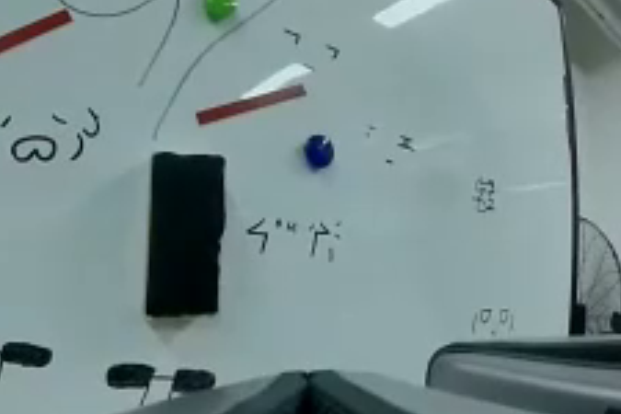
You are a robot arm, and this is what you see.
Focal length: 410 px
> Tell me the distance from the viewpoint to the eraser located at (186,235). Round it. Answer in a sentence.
The estimated depth of the eraser located at (186,235) from the camera is 27 centimetres.
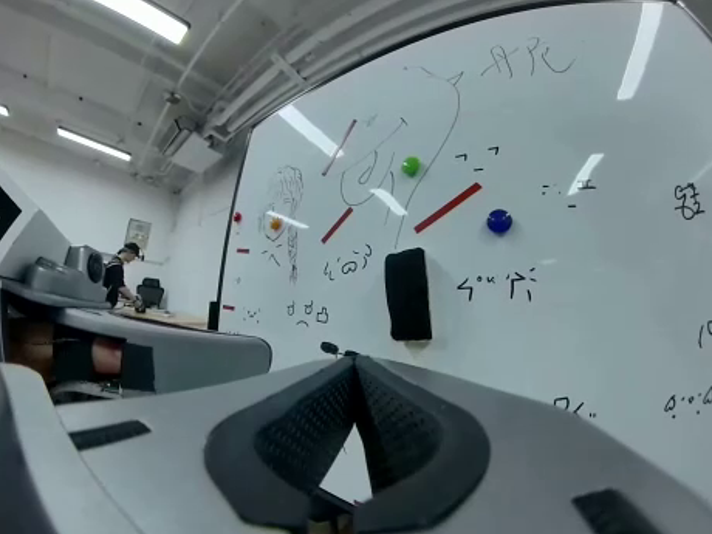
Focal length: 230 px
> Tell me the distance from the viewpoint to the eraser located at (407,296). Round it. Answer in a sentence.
The estimated depth of the eraser located at (407,296) from the camera is 28 centimetres.
